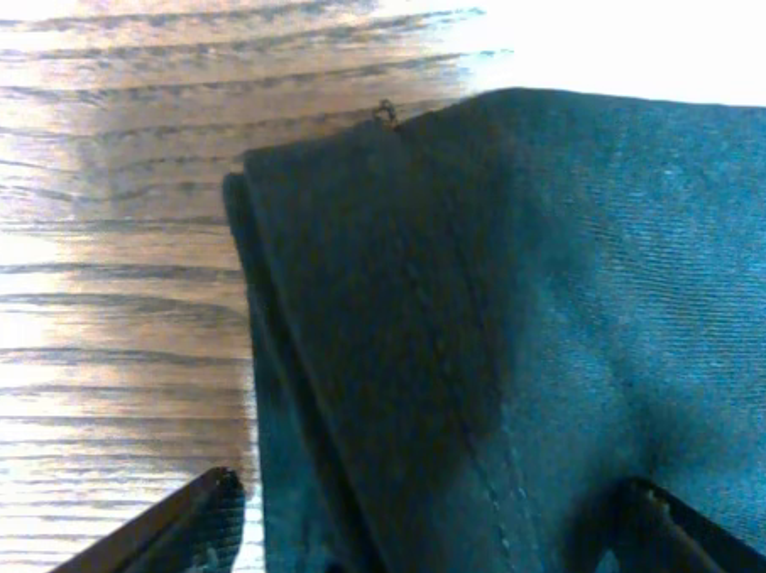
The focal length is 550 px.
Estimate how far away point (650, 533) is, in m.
0.081
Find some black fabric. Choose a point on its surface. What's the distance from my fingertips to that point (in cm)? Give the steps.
Where the fingertips would meet: pixel (429, 499), depth ~ 9.5 cm
Black fabric: pixel (596, 289), depth ~ 8.1 cm
Ahead = object depth - fingertip depth = 8.1 - 9.5 = -1.4 cm
Right of the fingertips ~ 2.5 cm
Down from the fingertips ~ -3.6 cm
Total distance = sqrt(ahead**2 + right**2 + down**2) = sqrt((-1.4)**2 + 2.5**2 + (-3.6)**2) = 4.6 cm
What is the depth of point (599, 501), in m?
0.087
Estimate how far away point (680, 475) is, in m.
0.090
